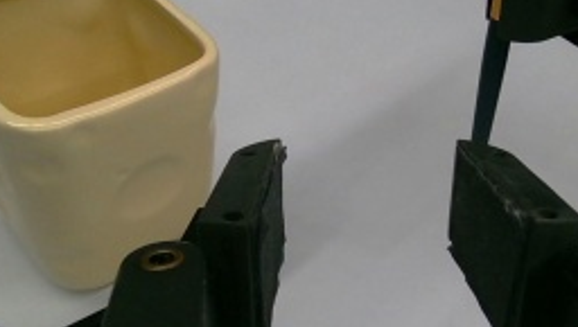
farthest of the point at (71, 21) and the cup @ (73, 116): point at (71, 21)
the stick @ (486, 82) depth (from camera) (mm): 167
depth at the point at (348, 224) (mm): 285
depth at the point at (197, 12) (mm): 403
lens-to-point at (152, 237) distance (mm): 230
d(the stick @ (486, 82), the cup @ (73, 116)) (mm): 136
